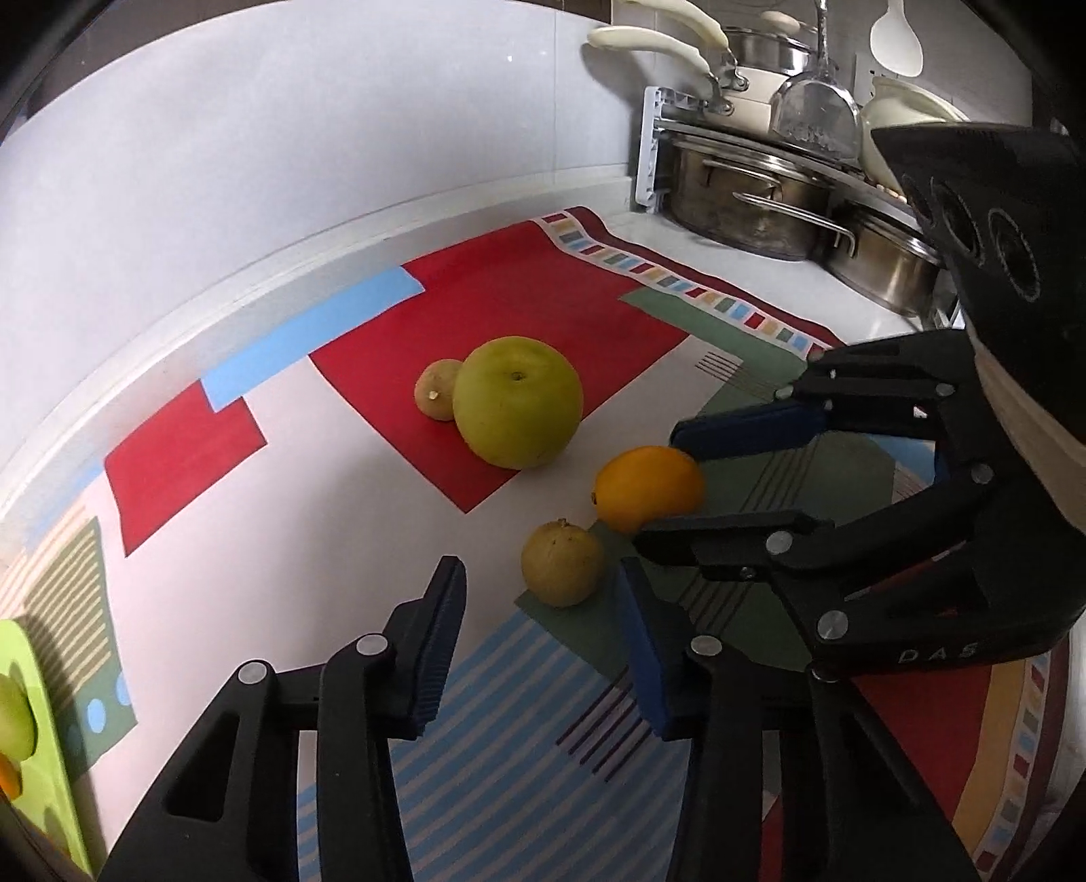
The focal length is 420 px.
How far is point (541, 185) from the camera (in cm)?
34.3
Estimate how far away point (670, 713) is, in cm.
6.4
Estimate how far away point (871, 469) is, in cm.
16.8
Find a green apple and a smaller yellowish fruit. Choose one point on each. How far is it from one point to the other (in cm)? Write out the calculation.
Green apple: pixel (518, 396), depth ~ 13.8 cm
Smaller yellowish fruit: pixel (563, 562), depth ~ 11.8 cm
Difference in the image plane ~ 5.3 cm
Depth difference = 13.8 - 11.8 = 2.0 cm
Straight-line distance = sqrt(difference in the image plane**2 + depth difference**2) = sqrt(5.3**2 + 2.0**2) = 5.7 cm
